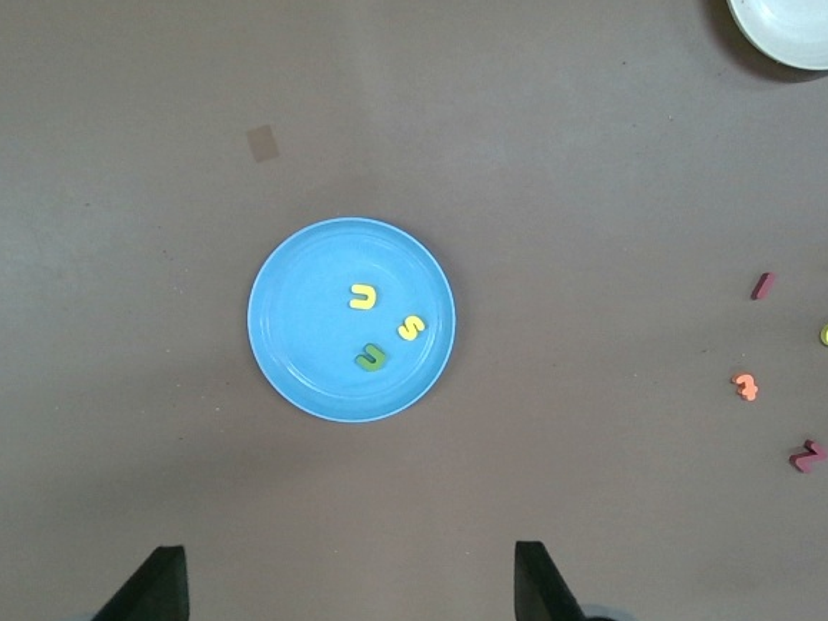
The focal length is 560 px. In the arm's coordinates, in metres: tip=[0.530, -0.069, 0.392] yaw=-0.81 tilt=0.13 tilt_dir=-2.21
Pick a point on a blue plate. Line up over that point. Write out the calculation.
Blue plate: at (306, 332)
Spot straight below the gripper: (370, 326)
Offset right in the image ≈ -0.062 m
Offset up in the image ≈ -0.004 m
Image right, in the arm's axes = (cos(yaw), sin(yaw)) = (cos(-0.81), sin(-0.81)) = (0.689, -0.724)
Image up, in the arm's axes = (-sin(yaw), cos(yaw)) = (0.724, 0.689)
Move = offset right × image right + offset up × image up = -0.062 × (0.689, -0.724) + (-0.004) × (0.724, 0.689) = (-0.046, 0.042) m
New position = tip + move = (0.530, -0.069) + (-0.046, 0.042) = (0.484, -0.027) m
Distance to move = √((-0.046)² + 0.042²) = 0.062 m
Lined up before the move (within 0.02 m)? 0.062 ≥ 0.02, so no
